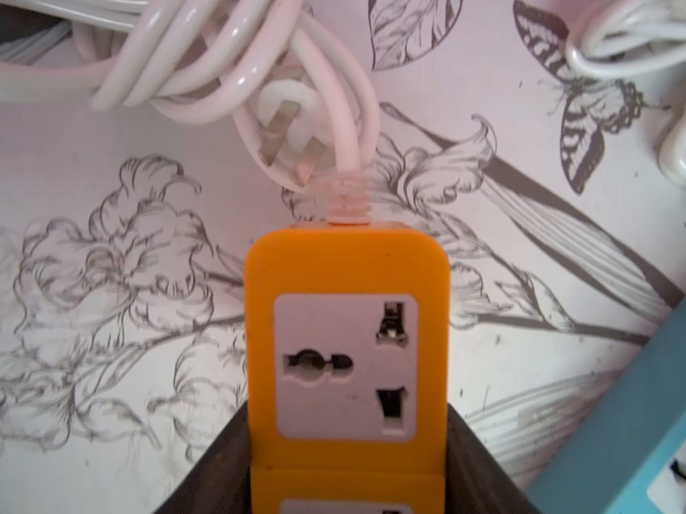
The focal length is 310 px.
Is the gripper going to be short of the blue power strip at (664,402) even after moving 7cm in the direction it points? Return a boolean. False
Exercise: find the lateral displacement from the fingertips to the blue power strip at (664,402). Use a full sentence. Lining my fingers up with the blue power strip at (664,402) takes a sideways move of 13.7cm to the right.
